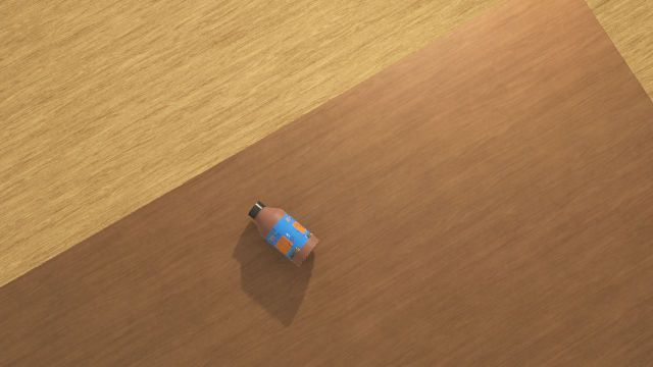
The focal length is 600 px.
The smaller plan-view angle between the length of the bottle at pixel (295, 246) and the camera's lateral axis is 39°.
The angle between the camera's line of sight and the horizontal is 83°.
